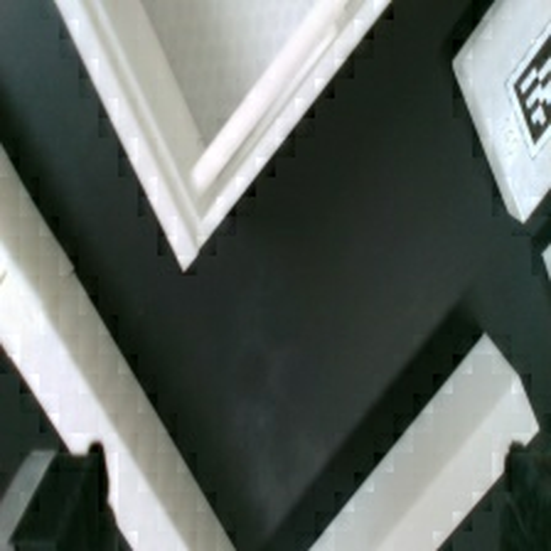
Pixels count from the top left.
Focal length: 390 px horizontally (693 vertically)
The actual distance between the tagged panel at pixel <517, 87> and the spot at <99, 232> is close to 20 cm.
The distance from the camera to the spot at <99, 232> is 19 cm.
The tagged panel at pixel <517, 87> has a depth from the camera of 18 cm.
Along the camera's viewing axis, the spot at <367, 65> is 18 cm out.
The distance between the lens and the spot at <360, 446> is 21 cm.
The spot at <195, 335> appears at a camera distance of 20 cm.
